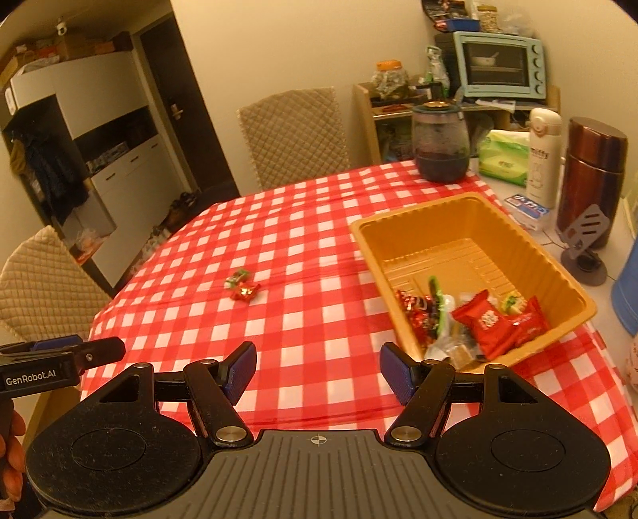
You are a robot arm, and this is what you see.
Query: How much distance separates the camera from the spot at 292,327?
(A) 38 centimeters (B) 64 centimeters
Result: (A) 38 centimeters
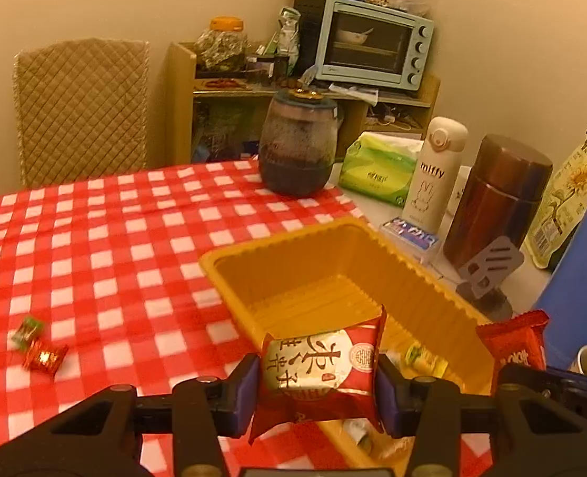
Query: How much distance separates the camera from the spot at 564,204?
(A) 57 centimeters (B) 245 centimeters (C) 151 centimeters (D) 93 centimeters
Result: (A) 57 centimeters
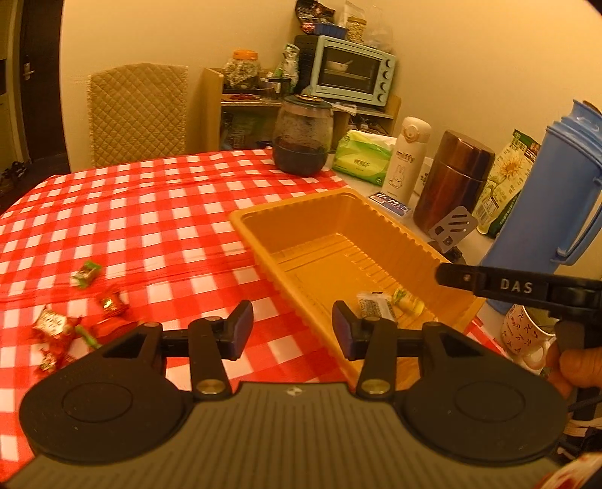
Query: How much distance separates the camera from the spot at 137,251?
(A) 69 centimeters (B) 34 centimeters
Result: (B) 34 centimeters
